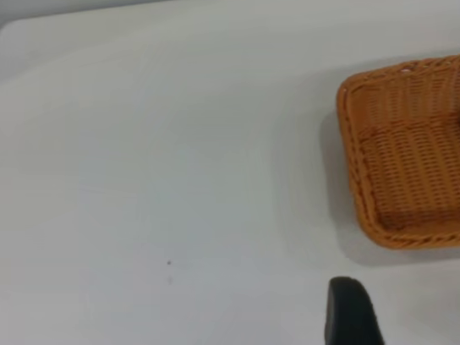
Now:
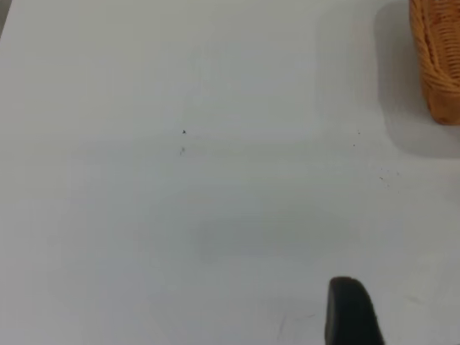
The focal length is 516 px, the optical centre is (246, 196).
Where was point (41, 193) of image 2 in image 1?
[53, 334]
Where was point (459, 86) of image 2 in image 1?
[390, 238]
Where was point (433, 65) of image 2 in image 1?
[369, 217]
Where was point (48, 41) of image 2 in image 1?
[34, 179]
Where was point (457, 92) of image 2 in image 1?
[388, 244]
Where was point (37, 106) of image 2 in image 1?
[36, 248]
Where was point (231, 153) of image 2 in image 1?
[210, 278]
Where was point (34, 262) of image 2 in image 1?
out of view
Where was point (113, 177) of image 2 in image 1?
[112, 312]
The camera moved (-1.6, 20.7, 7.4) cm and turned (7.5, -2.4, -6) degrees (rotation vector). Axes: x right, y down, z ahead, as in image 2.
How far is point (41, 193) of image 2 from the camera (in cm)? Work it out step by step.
In image 1: (53, 334)
Lens distortion: small
Corrected for the turn = (53, 334) rotated by (-7.5, 2.4, 6) degrees = (53, 386)
Shift in y = 386 − 193 = 193 px
Pixels from centre = 386 − 196 = 190 px
Depth = (focal length × move down − pixels from centre × move ahead) ÷ shift = (516 × 20.7 − 190 × 7.4) ÷ 193 = (10681.2 − 1406) ÷ 193 = 9275.2 ÷ 193 = 48.1 cm
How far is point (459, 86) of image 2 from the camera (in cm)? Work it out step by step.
In image 1: (390, 238)
Lens distortion: small
Corrected for the turn = (390, 238) rotated by (-7.5, 2.4, 6) degrees = (408, 325)
Shift in y = 325 − 86 = 239 px
Pixels from centre = 325 − 196 = 129 px
Depth = (focal length × move down − pixels from centre × move ahead) ÷ shift = (516 × 20.7 − 129 × 7.4) ÷ 239 = (10681.2 − 954.6) ÷ 239 = 9726.6 ÷ 239 = 40.7 cm
